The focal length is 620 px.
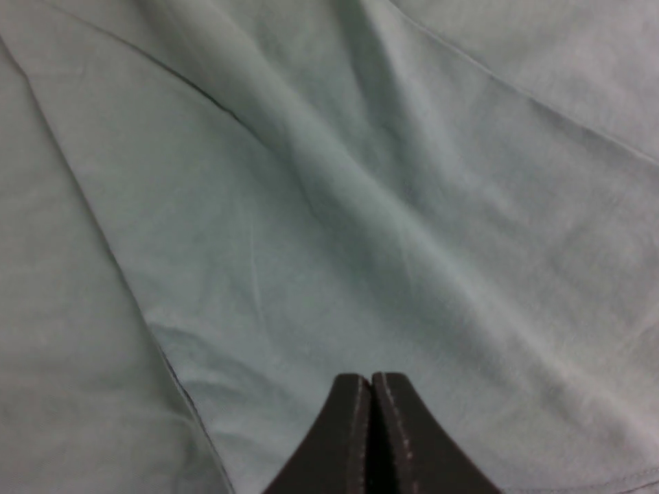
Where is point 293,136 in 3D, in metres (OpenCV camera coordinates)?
(-0.015, -0.046, 0.263)

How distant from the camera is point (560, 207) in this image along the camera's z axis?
0.784 ft

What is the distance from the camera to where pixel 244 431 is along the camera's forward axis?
237mm

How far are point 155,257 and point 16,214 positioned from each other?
0.232 ft

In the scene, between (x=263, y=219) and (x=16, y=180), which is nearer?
(x=263, y=219)

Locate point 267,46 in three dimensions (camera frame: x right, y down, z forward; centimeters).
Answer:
(-2.7, -8.8, 27.6)

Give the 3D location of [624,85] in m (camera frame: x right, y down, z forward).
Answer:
(0.118, -0.065, 0.248)

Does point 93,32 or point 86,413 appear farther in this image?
point 93,32

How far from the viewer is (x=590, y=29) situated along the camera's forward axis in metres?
0.257

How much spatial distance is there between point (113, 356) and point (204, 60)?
5.31 inches

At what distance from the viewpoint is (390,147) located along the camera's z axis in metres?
0.256

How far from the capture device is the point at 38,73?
0.299 m

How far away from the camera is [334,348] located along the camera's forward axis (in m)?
0.238

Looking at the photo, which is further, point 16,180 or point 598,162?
point 16,180

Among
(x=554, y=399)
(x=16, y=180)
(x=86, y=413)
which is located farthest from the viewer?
(x=16, y=180)

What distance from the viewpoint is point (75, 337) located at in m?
0.259

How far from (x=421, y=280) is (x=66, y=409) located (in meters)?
0.150

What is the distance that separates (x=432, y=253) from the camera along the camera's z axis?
24.2 cm

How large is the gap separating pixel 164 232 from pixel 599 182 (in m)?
0.177

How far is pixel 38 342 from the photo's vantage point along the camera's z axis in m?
0.261

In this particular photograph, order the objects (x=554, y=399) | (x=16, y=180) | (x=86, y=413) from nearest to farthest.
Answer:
(x=554, y=399) → (x=86, y=413) → (x=16, y=180)

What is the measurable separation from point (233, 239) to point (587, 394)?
0.148 metres

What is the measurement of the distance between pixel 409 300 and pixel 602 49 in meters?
0.131
